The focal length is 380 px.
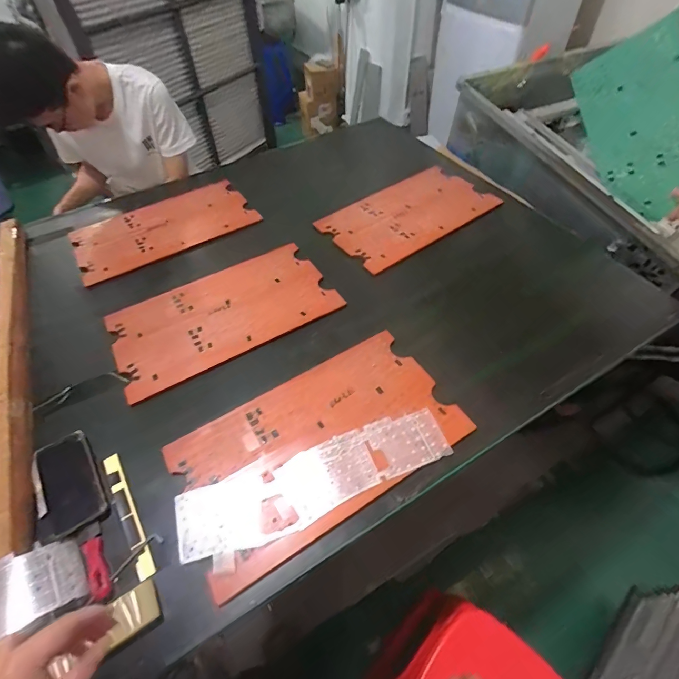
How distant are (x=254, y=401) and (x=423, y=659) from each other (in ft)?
1.969

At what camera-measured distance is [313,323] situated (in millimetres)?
806

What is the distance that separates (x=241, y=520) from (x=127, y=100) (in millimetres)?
1202

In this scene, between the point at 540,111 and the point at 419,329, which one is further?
the point at 540,111

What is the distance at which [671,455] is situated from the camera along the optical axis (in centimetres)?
126.5

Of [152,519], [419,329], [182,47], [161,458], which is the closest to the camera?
[152,519]

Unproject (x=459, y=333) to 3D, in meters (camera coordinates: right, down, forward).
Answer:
(0.250, -0.013, 0.794)

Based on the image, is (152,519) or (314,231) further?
(314,231)

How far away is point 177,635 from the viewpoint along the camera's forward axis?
488mm

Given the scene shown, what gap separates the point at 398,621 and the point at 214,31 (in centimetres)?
282.8

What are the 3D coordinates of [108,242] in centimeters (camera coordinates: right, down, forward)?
(-61.6, -25.7, 101.7)

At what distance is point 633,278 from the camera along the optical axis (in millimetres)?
850

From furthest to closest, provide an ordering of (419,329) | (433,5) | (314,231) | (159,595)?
(433,5), (314,231), (419,329), (159,595)

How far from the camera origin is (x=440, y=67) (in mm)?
1986

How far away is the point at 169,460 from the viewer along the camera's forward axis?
63.3cm

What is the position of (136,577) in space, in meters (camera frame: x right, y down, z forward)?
(-0.282, 0.329, 0.529)

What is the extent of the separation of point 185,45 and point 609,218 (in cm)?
229.9

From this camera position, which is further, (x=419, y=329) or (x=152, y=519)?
(x=419, y=329)

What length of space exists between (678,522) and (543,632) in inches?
19.05

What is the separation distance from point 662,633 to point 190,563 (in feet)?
3.236

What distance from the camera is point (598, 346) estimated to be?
0.734 metres

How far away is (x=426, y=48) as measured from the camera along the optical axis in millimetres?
1955

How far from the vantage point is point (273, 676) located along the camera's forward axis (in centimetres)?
107.7
